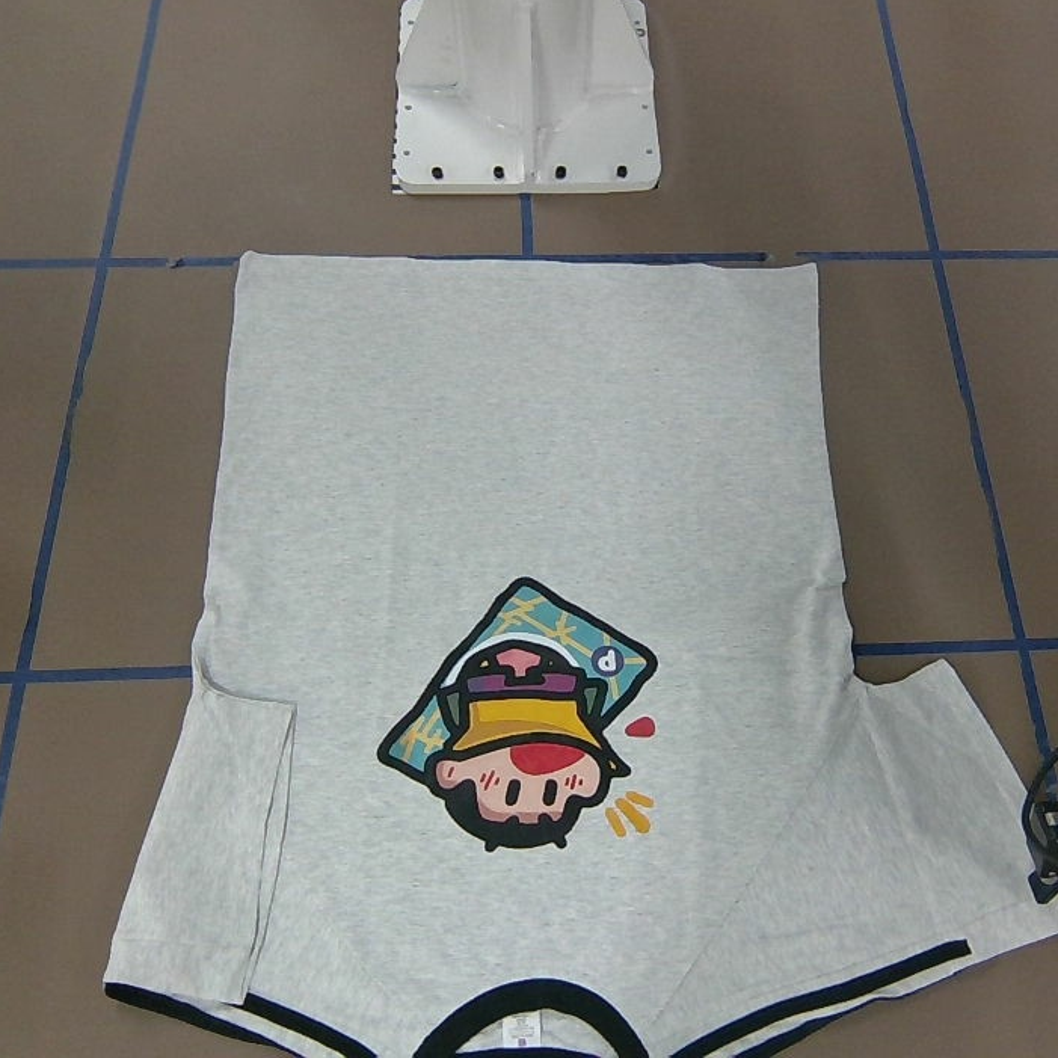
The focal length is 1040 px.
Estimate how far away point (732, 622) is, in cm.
84.3
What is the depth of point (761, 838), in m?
0.780
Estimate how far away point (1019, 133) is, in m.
1.097
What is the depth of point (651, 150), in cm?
104.8
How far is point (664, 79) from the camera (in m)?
1.096
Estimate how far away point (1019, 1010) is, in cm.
73.6
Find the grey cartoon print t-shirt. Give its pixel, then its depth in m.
(529, 708), 0.813 m
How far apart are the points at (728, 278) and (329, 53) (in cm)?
49.7
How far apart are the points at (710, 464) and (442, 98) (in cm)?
48.2
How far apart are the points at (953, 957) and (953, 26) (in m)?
0.969
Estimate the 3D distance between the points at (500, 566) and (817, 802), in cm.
31.2
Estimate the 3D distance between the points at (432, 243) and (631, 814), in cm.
56.9
